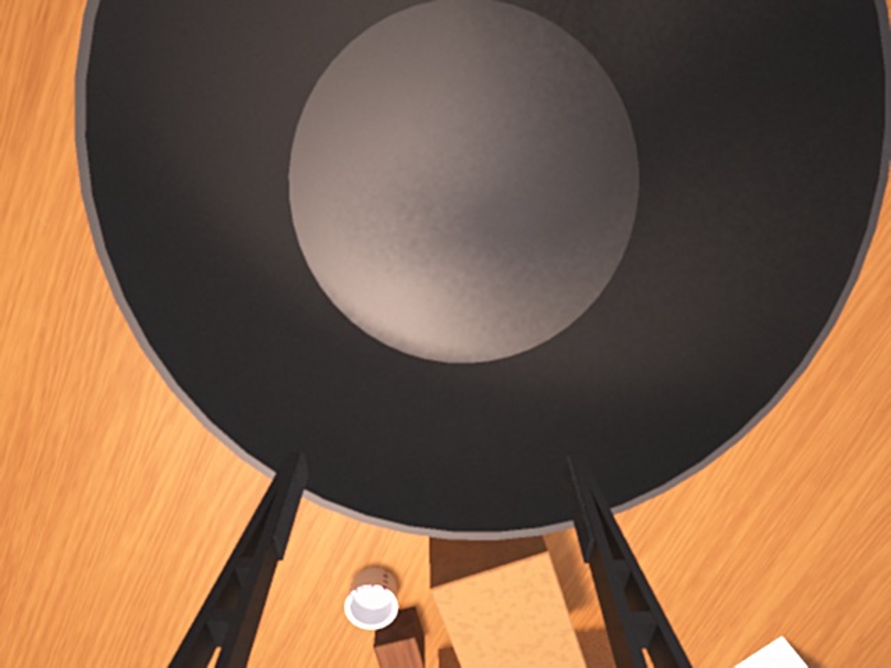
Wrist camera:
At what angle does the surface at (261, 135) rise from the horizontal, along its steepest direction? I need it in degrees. 64°.
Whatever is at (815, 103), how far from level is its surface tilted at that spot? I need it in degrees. 85°.
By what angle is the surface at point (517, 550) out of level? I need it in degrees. 90°.
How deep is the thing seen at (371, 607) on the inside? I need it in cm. 1.2 cm.
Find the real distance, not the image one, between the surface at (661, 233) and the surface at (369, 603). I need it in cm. 27.2 cm.
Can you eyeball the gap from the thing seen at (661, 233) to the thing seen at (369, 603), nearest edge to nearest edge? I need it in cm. 11.7 cm.
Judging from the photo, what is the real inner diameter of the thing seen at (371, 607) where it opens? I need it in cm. 2.6 cm.
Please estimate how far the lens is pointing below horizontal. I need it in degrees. 76°.
